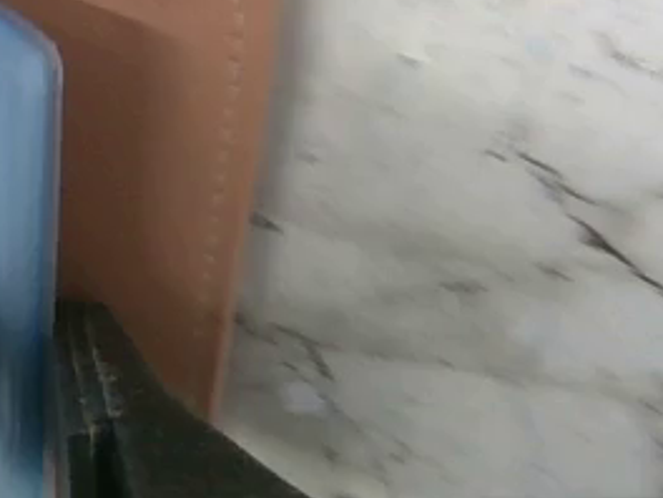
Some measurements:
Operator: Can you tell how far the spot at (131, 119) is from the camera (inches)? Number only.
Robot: 5.4
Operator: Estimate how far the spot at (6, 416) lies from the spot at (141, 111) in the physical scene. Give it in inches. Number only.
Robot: 1.9
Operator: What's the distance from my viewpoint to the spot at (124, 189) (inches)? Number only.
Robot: 5.6
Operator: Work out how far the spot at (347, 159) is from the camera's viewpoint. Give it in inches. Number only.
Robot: 5.4
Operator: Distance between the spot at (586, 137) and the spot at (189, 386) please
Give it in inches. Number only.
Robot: 2.4
